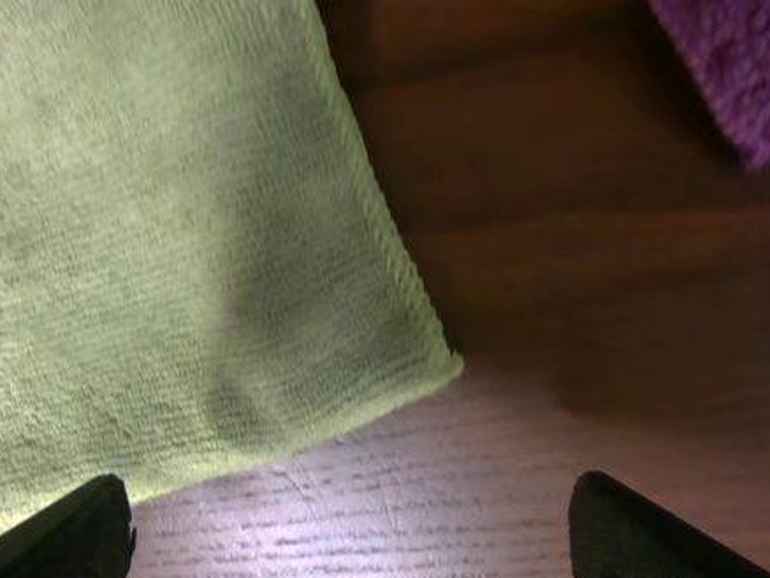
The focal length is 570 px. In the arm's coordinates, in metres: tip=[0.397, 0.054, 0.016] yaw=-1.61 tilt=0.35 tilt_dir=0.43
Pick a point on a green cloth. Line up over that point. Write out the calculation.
Green cloth: at (102, 283)
Going straight down, the gripper lands at: (362, 462)
Gap right in the image ≈ -0.057 m
Gap up in the image ≈ 0.037 m
Image right, in the arm's axes = (cos(yaw), sin(yaw)) = (cos(-1.61), sin(-1.61)) = (-0.039, -0.999)
Image up, in the arm's axes = (-sin(yaw), cos(yaw)) = (0.999, -0.039)
Move = gap right × image right + gap up × image up = -0.057 × (-0.039, -0.999) + 0.037 × (0.999, -0.039) = (0.039, 0.056) m
Target = tip + move = (0.397, 0.054) + (0.039, 0.056) = (0.436, 0.110) m
Distance to move = √(0.039² + 0.056²) = 0.068 m
Lined up to begin with (within 0.02 m)? 0.068 ≥ 0.02, so no
